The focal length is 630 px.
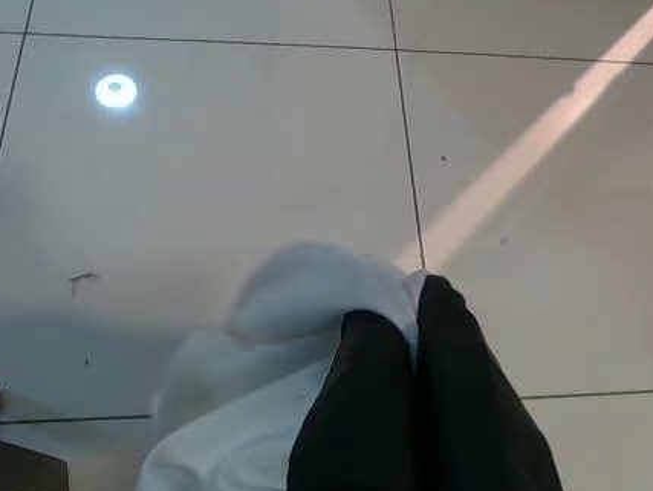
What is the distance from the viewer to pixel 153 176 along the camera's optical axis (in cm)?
83.1

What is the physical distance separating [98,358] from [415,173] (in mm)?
475

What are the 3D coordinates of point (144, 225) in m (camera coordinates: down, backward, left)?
(-0.026, -0.805, 0.232)

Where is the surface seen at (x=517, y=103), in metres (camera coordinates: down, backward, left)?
(-0.221, -0.944, -0.296)

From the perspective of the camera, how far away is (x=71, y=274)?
2.513 feet

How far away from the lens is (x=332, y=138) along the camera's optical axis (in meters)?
0.881

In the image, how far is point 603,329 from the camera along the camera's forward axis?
0.823m

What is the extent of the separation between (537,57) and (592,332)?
45.4 centimetres

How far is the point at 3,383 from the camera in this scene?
69.6 centimetres

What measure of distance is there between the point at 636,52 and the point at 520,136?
29.8 cm

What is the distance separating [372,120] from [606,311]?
423 mm

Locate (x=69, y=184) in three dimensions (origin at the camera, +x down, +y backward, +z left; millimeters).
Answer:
(-79, -814, 331)

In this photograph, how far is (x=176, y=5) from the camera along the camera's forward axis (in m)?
0.929

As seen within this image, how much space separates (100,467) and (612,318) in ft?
2.170

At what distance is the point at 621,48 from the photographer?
1.015 meters

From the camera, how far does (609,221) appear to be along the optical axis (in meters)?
0.886

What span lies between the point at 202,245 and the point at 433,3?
1.811ft

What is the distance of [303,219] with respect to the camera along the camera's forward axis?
83.3 centimetres
